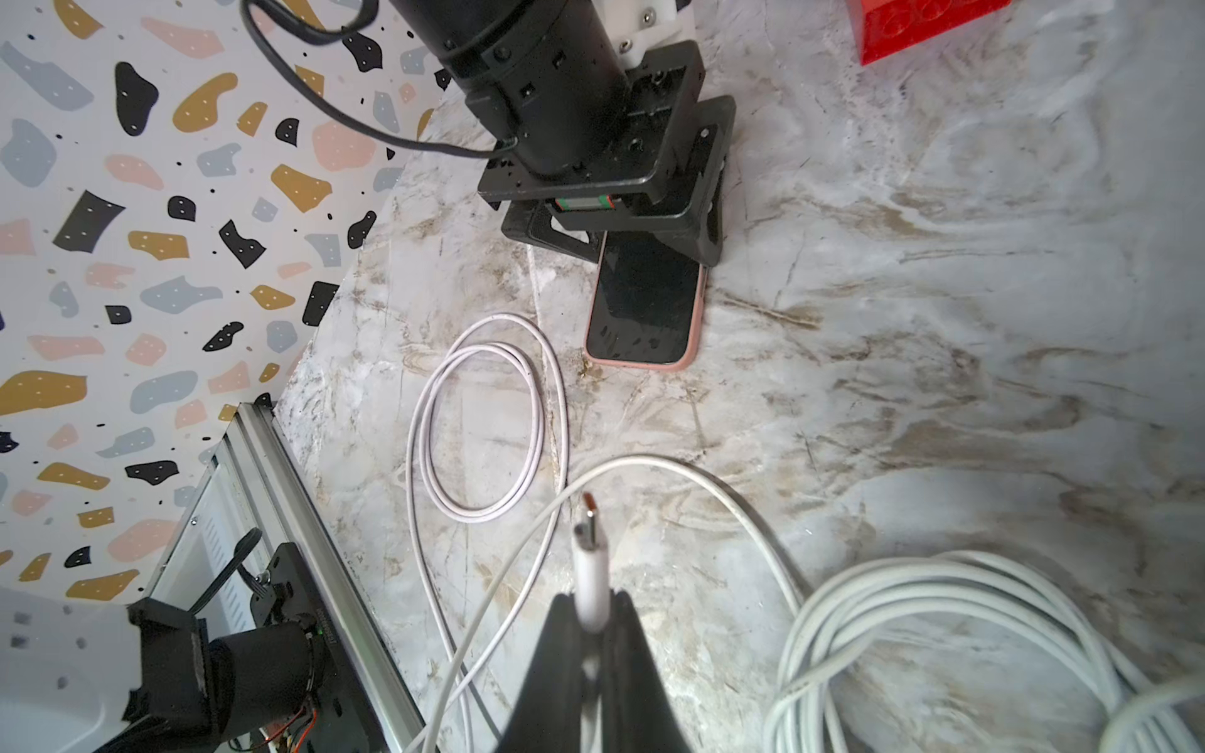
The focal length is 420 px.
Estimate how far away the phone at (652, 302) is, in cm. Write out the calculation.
True size ≈ 7.0 cm
Edge pixels: (594, 295), (703, 309)
Size in pixels = √((703 − 594)² + (309 − 295)²) = 110 px
Distance = focal length × true size ÷ size in pixels = 420 × 7.0 ÷ 110 = 26.7 cm
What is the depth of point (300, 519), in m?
0.404
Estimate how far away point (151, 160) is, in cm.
37.8
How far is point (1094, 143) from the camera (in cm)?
18.1
